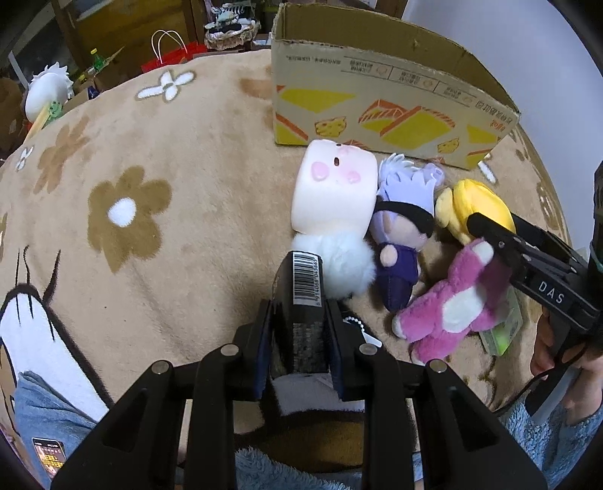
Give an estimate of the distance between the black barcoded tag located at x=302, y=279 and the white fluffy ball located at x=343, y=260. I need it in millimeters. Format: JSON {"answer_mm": 37}
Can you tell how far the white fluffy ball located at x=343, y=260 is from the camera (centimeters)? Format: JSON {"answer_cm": 13.7}
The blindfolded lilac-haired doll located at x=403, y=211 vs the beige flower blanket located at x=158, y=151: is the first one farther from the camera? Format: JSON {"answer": false}
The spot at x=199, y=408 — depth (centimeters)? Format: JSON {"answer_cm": 4.8}
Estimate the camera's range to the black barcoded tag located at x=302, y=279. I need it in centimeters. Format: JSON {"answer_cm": 11.1}
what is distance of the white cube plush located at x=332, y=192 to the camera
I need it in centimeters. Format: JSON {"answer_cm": 13.5}
